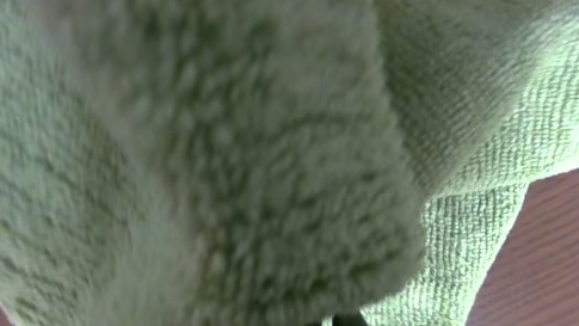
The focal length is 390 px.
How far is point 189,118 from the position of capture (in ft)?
0.271

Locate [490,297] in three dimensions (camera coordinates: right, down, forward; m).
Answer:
(0.066, 0.044, 0.119)

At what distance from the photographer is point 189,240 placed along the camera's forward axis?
0.284ft

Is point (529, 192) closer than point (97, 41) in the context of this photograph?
No

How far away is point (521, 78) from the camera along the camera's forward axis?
84mm

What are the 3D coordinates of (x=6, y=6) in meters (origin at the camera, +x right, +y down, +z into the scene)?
(-0.059, -0.033, 0.088)

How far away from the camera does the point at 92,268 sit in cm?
10.4

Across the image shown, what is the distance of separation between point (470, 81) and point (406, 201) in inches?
1.20

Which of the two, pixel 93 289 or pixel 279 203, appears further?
pixel 93 289

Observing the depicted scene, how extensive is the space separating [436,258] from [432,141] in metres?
0.039

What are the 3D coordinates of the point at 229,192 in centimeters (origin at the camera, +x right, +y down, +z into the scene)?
(-1.3, 0.6, 8.5)

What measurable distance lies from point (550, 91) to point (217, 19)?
0.254 ft

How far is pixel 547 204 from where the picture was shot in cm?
11.3

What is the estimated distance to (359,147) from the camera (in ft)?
0.273

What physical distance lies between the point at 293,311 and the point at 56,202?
6.5 centimetres

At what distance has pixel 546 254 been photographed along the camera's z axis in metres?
0.117

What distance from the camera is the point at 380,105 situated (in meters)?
0.085

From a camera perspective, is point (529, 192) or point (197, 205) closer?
point (197, 205)

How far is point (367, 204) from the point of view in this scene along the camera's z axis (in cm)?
8.4

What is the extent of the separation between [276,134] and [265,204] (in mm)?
15

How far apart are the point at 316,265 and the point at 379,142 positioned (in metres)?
0.030
